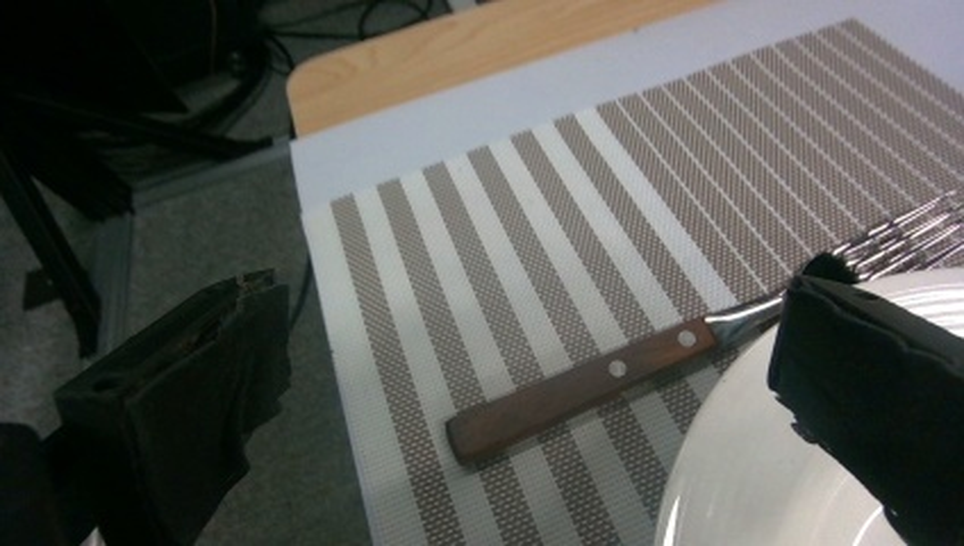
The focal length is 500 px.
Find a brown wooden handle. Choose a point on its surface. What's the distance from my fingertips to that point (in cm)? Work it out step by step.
Where the fingertips would meet: pixel (524, 306), depth ≈ 11.4 cm
Brown wooden handle: pixel (508, 419), depth ≈ 16.5 cm
Ahead = object depth − fingertip depth = 16.5 − 11.4 = 5.1 cm
Right of the fingertips ≈ -0.1 cm
Down from the fingertips ≈ 4.1 cm
Straight-line distance = √(ahead² + right² + down²) = √(5.1² + (-0.1)² + 4.1²) = 6.5 cm
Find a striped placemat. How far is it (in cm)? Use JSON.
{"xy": [637, 214], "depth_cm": 21.0}
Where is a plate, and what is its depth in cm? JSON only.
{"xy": [760, 490], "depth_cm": 12.8}
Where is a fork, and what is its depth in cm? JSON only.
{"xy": [912, 242], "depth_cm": 19.0}
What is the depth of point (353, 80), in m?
0.306
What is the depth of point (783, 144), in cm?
22.1
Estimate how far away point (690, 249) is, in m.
0.199
